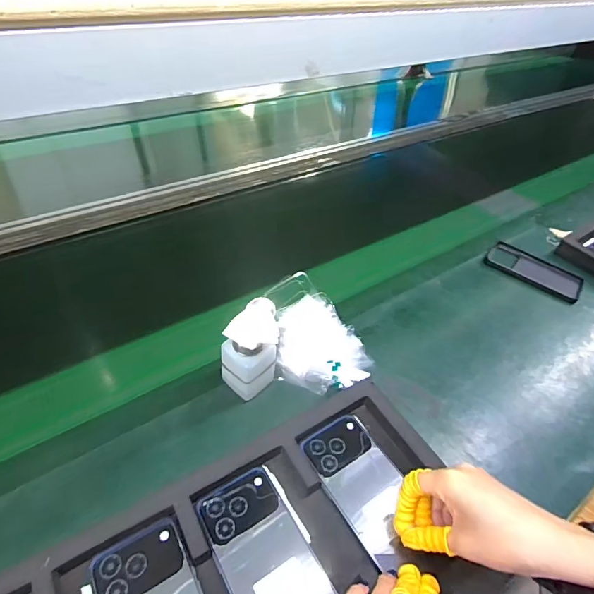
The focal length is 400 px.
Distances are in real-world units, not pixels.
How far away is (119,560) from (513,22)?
7.353ft

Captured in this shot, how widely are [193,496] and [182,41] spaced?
1.943 metres

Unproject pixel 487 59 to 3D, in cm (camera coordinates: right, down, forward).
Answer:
(112.5, -140.7, 235.4)

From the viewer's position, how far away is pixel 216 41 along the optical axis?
174.5cm

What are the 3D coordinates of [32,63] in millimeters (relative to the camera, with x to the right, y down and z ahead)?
(-1114, -980, 1635)

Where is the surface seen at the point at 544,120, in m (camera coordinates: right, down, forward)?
(1.061, -0.758, 1.711)

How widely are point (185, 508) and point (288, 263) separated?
70.9cm

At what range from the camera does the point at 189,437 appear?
0.482 metres

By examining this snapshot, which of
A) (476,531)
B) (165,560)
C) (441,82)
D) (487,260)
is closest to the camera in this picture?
(476,531)

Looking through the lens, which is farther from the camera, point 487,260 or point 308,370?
point 487,260

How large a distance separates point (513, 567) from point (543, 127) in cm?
192.6

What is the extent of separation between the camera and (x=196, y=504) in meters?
0.371

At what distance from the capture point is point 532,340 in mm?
634

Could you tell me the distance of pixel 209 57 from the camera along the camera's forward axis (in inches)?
72.15

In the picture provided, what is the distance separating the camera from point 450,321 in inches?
24.29

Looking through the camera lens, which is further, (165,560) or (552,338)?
(552,338)

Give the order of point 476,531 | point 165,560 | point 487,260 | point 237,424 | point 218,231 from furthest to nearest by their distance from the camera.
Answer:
point 218,231 > point 487,260 > point 237,424 > point 165,560 > point 476,531

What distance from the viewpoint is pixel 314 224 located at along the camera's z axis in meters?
1.031

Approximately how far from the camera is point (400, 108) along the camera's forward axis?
1775mm

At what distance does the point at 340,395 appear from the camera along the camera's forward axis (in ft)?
1.547

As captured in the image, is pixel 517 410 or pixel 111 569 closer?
pixel 111 569

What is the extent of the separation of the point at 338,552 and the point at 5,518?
32.3cm

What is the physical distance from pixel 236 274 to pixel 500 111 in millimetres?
1181
